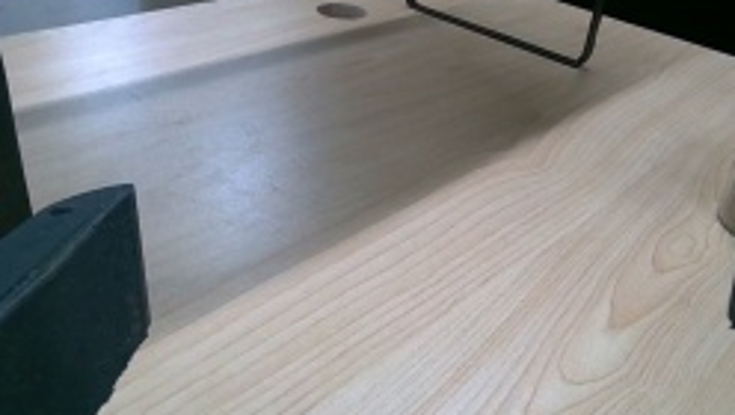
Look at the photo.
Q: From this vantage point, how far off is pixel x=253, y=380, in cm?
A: 26.3 cm.
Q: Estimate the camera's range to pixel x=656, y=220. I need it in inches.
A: 15.3 in.
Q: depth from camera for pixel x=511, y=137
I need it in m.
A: 0.467 m.
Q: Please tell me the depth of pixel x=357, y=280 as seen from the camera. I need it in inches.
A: 12.6 in.
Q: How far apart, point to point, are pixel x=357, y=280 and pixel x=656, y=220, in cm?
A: 19.5 cm.
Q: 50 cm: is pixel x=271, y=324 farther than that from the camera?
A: No.
